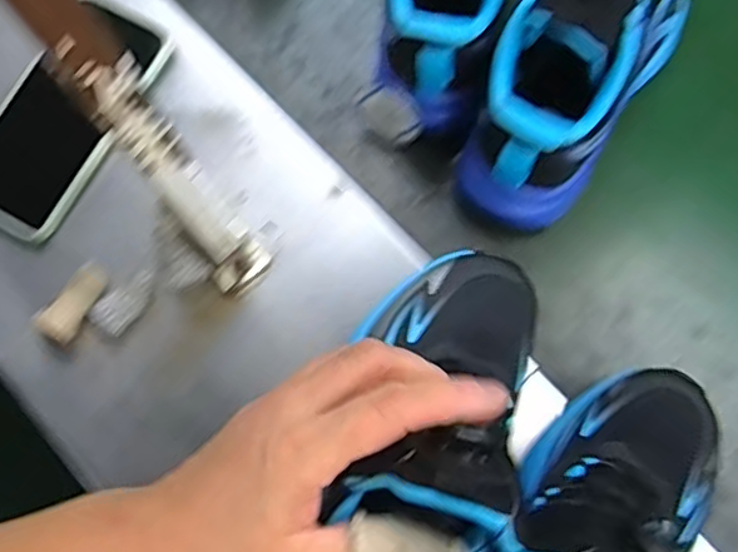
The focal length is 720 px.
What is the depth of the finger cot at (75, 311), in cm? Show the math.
Opposite edges: (106, 274), (44, 338)
Real size ≈ 5.4 cm
Apparent size = √((106 − 44)² + (338 − 274)²) = 89 px
Depth = focal length × real size ÷ apparent size = 720 × 5.4 ÷ 89 = 43.7 cm
